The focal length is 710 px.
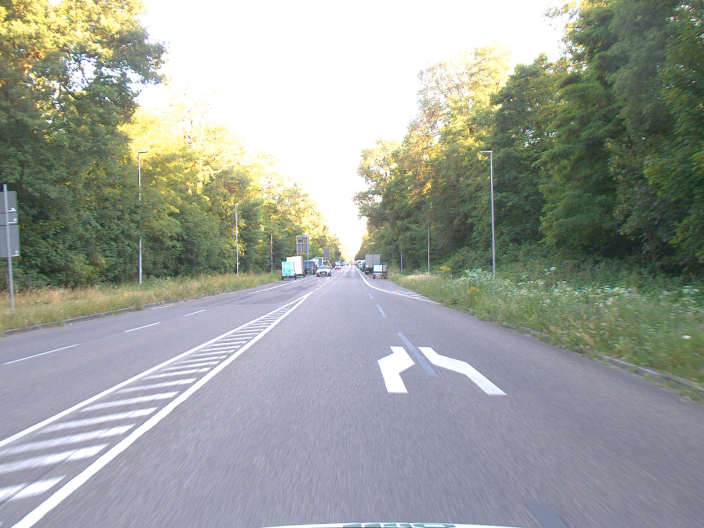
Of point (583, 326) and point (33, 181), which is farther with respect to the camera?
point (33, 181)

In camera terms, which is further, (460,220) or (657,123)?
(460,220)

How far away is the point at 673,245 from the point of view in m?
23.2

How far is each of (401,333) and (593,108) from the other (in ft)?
54.1

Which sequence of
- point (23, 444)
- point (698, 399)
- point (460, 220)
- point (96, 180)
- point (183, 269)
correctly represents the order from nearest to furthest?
point (23, 444) → point (698, 399) → point (96, 180) → point (183, 269) → point (460, 220)

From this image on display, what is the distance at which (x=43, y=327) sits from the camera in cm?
2150

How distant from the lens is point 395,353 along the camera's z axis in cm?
1312

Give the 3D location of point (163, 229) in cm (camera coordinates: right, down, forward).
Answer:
(-1340, -239, 5086)

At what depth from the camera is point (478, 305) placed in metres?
25.3

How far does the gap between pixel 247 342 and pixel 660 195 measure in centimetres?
1364

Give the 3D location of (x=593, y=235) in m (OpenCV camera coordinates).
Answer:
(11.01, -1.24, 32.18)

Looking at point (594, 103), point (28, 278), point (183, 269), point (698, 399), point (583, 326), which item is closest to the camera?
point (698, 399)

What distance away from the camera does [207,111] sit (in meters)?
69.5

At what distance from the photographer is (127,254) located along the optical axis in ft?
142

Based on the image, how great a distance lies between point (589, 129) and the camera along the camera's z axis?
1112 inches

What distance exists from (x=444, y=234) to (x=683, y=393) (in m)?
67.5

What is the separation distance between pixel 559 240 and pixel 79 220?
81.7 feet

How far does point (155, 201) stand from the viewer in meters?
50.6

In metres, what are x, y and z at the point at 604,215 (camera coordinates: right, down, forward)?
(12.12, -2.23, 33.90)

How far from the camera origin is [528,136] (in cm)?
5030

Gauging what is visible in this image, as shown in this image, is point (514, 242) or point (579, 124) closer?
point (579, 124)

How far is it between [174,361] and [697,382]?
26.6ft

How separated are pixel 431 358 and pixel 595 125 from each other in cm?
1839
